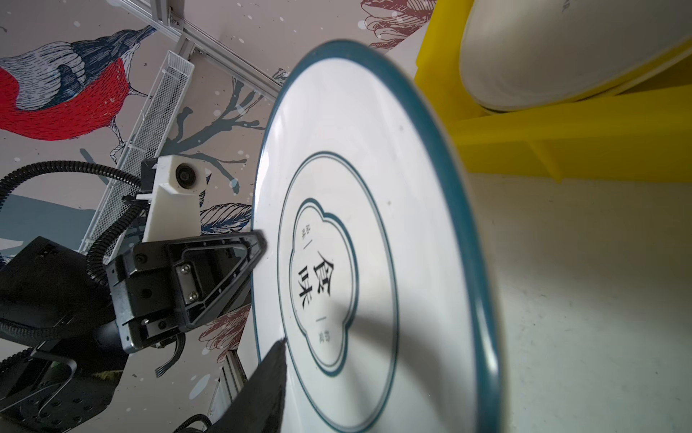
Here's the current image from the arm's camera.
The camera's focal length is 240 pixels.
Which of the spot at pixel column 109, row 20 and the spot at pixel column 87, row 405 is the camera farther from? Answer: The spot at pixel column 109, row 20
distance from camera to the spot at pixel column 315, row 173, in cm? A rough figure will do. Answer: 11 cm
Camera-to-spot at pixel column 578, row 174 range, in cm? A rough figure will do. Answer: 18 cm
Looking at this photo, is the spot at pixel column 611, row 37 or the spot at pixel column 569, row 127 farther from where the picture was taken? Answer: The spot at pixel column 611, row 37
